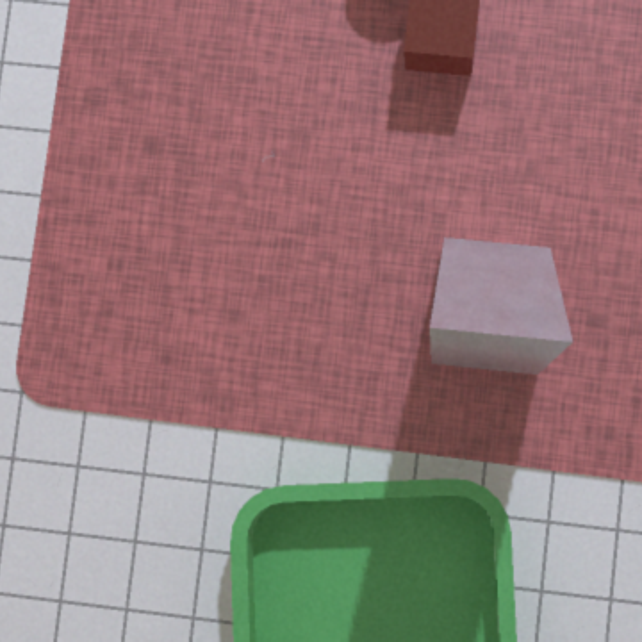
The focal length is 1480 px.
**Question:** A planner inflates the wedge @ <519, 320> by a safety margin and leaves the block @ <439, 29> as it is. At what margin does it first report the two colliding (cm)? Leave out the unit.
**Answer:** 7.2

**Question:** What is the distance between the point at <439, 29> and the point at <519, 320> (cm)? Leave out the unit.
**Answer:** 17.6

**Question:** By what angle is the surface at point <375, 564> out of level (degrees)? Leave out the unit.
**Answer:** 0

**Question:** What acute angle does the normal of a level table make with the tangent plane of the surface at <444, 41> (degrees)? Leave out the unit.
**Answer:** 90

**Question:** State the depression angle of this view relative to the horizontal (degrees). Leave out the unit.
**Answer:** 83

